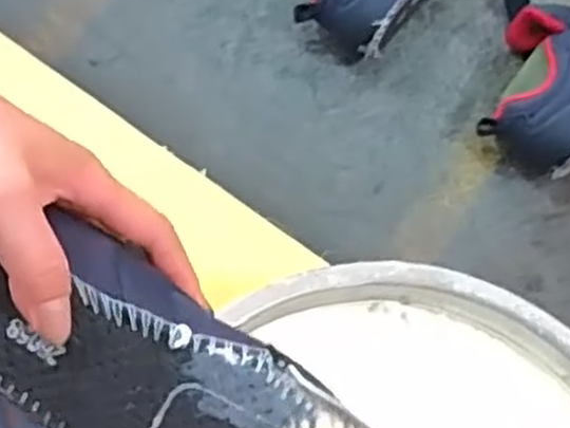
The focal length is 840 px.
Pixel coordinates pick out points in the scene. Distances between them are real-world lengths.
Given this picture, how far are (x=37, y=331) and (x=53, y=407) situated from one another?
33 millimetres

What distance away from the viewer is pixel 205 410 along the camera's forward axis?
324 mm

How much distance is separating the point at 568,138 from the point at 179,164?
298 mm

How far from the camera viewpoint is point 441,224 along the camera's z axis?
69.3 centimetres

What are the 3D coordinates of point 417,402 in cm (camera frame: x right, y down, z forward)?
(7.9, 11.4, 51.9)

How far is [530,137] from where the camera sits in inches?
26.90

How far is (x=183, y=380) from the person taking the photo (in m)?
0.322

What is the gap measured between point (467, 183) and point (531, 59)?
11.1cm

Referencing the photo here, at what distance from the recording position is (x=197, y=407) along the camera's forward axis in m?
0.323

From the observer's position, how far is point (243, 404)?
32.7 centimetres

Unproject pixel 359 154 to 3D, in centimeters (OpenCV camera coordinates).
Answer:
(5.9, -4.8, 70.2)

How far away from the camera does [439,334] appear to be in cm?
53.5

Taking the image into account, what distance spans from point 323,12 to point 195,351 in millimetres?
439

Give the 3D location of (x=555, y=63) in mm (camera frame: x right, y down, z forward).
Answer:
(208, -116, 692)

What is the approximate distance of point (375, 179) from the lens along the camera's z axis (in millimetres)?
697

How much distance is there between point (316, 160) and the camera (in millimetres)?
692
